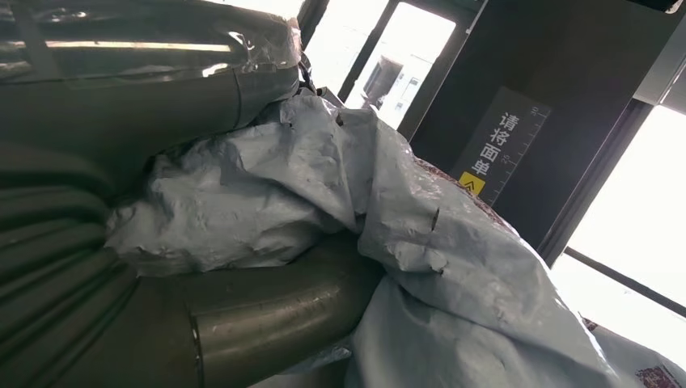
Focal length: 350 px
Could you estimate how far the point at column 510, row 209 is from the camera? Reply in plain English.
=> The point at column 510, row 209 appears at a camera distance of 331mm.
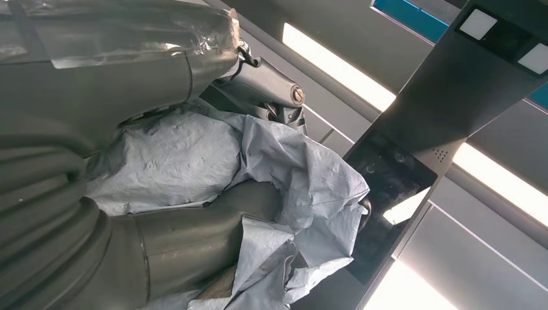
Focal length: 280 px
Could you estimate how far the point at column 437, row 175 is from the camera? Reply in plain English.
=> The point at column 437, row 175 appears at a camera distance of 462mm.
